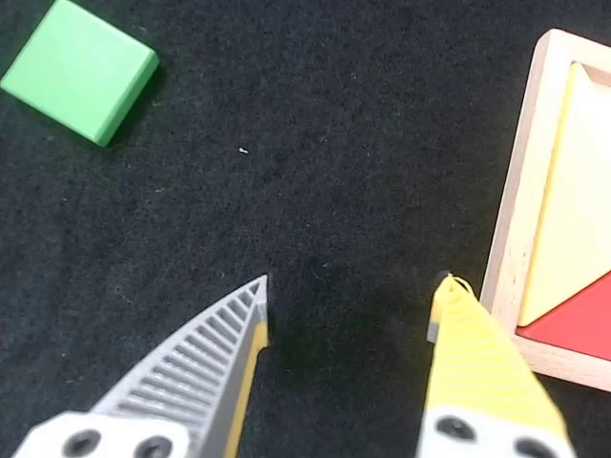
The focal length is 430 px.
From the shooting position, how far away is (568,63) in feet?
0.519

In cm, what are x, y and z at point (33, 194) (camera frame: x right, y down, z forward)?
(-8.6, -1.0, 14.3)

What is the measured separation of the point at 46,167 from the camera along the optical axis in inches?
5.68

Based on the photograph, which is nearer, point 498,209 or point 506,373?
point 506,373

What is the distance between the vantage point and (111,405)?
0.270 ft

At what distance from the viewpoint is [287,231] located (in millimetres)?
149

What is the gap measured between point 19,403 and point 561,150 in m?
0.201

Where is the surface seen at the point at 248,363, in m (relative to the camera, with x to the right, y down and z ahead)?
(-0.011, 0.034, 0.105)

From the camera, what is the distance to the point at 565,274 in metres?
0.153

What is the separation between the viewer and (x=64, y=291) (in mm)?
141

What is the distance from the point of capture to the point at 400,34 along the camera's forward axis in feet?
0.527

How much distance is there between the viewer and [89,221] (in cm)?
14.3

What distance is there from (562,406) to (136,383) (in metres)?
0.144

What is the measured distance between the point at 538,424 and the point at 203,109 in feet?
0.424

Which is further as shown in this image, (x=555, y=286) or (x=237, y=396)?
(x=555, y=286)

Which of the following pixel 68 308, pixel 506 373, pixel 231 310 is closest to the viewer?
pixel 506 373

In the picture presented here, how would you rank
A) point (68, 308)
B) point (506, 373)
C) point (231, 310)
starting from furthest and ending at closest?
point (68, 308), point (231, 310), point (506, 373)

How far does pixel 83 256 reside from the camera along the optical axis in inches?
5.60

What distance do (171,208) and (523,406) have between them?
0.114 meters

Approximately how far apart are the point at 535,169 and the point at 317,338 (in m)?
0.096

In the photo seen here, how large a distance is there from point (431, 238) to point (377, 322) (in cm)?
3.5

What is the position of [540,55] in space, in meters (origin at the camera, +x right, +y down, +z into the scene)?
(0.090, -0.062, 0.160)

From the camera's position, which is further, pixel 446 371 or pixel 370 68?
pixel 370 68
